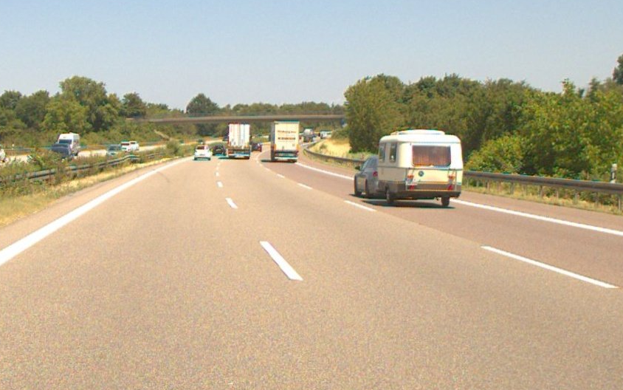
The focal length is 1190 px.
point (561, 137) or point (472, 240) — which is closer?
point (472, 240)

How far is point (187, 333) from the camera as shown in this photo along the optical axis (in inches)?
391

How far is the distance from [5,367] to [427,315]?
15.2ft

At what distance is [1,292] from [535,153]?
4801 cm

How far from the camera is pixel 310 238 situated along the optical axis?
69.1 feet

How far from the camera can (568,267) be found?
55.7ft

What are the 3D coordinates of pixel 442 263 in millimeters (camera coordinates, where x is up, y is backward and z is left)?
(-916, -17234, -1835)

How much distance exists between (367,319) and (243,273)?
4.03m

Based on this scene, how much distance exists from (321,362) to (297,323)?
79.4 inches

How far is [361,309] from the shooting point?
11837 millimetres

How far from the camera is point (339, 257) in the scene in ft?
57.9

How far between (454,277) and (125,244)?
237 inches

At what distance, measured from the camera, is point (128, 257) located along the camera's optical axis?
1680 cm

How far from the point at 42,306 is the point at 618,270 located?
8493mm

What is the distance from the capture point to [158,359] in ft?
28.6

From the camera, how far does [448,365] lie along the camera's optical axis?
8.81 metres

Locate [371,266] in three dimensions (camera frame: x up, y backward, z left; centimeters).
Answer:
(-91, -1628, -80)

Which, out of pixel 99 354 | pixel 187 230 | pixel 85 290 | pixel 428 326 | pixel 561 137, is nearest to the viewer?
pixel 99 354

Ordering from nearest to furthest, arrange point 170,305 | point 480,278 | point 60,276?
1. point 170,305
2. point 60,276
3. point 480,278

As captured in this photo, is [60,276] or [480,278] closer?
[60,276]

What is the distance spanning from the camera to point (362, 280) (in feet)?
47.6

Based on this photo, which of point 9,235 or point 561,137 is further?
point 561,137

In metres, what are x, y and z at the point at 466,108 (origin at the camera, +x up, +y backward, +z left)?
(4.96, -73.29, -9.27)
